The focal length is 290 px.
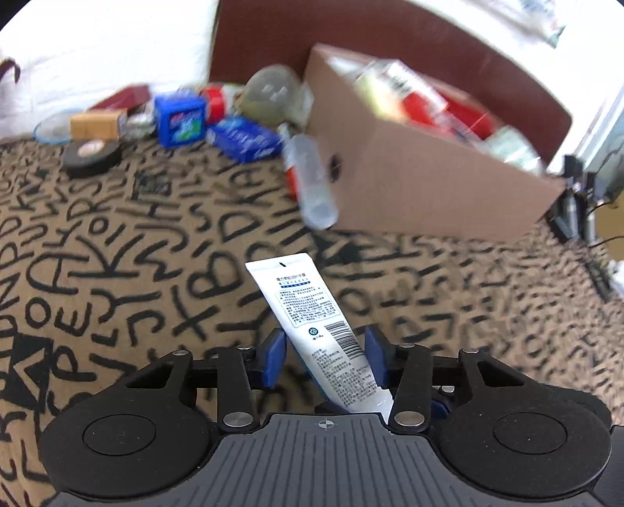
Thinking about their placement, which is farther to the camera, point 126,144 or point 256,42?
point 256,42

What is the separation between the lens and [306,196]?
0.842ft

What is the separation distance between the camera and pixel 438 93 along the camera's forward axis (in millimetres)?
384

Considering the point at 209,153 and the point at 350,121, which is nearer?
the point at 350,121

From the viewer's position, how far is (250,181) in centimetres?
27.7

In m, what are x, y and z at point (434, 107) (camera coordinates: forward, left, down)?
(0.260, -0.117, -0.166)

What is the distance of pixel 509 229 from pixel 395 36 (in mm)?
330

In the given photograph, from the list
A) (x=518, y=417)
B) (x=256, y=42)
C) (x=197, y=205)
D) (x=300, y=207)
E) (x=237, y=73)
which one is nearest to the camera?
(x=518, y=417)

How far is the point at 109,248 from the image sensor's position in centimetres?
18.7

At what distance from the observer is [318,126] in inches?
11.74

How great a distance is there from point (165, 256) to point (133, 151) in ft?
0.558

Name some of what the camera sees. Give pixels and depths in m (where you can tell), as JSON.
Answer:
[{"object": "blue pack", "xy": [245, 137], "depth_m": 0.293}, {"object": "white tube", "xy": [309, 308], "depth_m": 0.148}, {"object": "cardboard box", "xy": [410, 187], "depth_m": 0.237}, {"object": "clear tube", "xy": [312, 183]}, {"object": "black tape roll", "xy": [91, 156], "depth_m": 0.223}, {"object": "blue box", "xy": [181, 122], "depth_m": 0.271}]

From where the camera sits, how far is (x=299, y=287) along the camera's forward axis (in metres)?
0.155

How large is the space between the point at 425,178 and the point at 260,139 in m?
0.182

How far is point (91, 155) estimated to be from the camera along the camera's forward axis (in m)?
0.223

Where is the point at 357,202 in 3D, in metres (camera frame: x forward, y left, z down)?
(0.243, -0.028, -0.053)

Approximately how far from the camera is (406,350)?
100mm

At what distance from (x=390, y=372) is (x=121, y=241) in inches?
8.59
